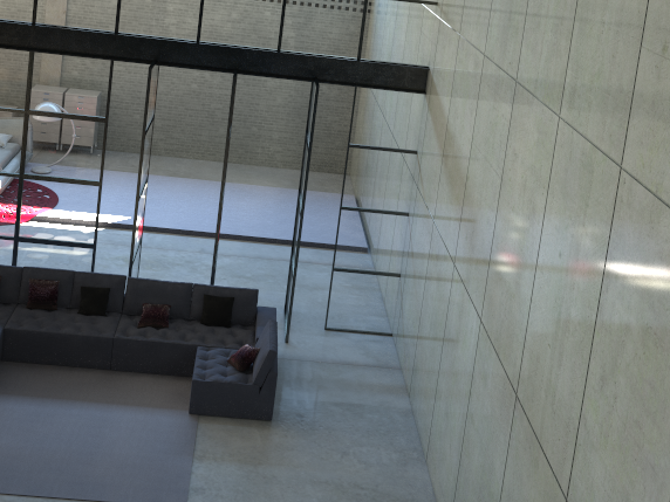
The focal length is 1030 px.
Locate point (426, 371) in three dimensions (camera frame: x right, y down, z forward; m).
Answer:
(1.05, 1.33, 12.33)

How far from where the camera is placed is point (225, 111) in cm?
2171

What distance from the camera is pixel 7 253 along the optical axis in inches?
561

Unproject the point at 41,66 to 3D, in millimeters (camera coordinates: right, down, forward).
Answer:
(-3880, -2402, 13368)

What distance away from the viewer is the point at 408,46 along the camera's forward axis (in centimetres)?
1357

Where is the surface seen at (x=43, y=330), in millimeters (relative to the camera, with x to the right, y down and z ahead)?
(-3492, 923, 12805)

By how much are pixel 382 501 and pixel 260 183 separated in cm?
1070

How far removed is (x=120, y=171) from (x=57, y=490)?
10762mm

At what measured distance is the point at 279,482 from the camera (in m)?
11.3

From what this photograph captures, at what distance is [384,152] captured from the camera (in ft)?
46.2

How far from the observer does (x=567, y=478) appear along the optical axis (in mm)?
7311

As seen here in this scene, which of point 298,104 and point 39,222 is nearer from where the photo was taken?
point 39,222

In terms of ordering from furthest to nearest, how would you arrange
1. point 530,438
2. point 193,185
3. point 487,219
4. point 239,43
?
point 193,185, point 239,43, point 487,219, point 530,438

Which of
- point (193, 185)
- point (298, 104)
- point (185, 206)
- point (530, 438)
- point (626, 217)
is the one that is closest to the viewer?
point (626, 217)

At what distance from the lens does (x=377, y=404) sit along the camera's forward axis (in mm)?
13102

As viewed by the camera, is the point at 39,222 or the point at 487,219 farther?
the point at 39,222

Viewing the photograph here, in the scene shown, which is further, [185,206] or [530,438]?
[185,206]

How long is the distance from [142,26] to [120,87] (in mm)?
8375

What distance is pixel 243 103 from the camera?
71.1 feet

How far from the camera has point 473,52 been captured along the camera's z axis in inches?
432

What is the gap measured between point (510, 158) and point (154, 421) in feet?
17.3

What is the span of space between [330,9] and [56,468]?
639 cm

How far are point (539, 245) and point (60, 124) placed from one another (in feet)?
25.4
